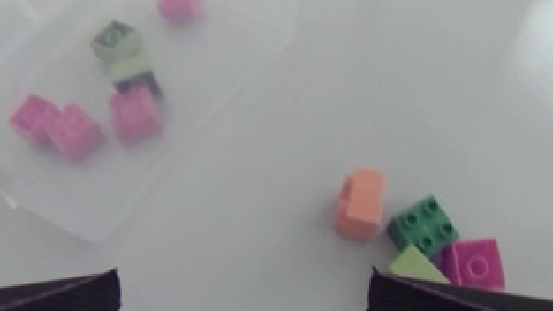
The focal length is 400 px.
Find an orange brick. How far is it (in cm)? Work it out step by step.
Location: (363, 184)
Edges: (354, 237), (369, 170)
Apparent size = √((369 - 354)² + (237 - 170)²) = 69 px
Real size ≈ 3.9 cm
Depth = focal length · real size / apparent size = 400 · 3.9 / 69 = 22.6 cm
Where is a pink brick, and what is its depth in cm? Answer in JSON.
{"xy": [474, 264], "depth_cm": 20.1}
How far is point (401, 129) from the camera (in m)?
0.27
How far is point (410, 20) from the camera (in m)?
0.32
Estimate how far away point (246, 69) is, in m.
0.30
